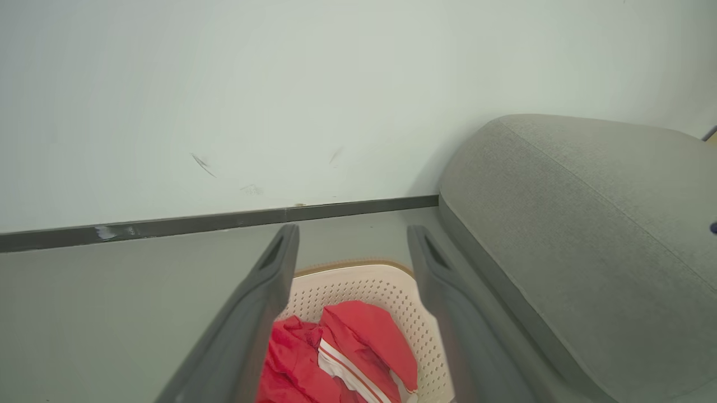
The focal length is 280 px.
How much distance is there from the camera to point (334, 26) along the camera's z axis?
415 millimetres

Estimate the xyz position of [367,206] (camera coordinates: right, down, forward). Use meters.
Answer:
(0.026, 0.039, 0.745)

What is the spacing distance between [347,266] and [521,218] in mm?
334

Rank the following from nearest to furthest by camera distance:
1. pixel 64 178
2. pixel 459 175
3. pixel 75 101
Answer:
1. pixel 75 101
2. pixel 64 178
3. pixel 459 175

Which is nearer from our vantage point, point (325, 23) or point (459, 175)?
point (325, 23)

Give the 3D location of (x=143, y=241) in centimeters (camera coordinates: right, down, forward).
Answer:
(-42.4, 9.8, 53.2)

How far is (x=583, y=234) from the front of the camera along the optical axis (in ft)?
1.367

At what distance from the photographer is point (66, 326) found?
395 mm

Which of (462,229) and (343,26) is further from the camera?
(462,229)

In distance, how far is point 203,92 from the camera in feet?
1.362

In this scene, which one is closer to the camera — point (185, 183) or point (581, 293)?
point (581, 293)

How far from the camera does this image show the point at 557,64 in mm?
614

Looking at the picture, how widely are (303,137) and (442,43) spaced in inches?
12.15

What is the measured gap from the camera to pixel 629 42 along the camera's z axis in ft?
2.080

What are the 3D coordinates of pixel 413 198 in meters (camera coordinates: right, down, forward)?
(0.163, 0.019, 0.798)

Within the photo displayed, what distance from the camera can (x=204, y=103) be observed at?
42.8 cm

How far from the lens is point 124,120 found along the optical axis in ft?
1.319

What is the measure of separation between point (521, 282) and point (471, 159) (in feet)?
0.875

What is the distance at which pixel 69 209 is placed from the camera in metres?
0.461

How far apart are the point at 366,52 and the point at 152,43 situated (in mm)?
307

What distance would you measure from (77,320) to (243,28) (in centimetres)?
51.5

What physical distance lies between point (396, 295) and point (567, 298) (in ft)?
0.919

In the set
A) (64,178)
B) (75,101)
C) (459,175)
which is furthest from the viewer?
(459,175)
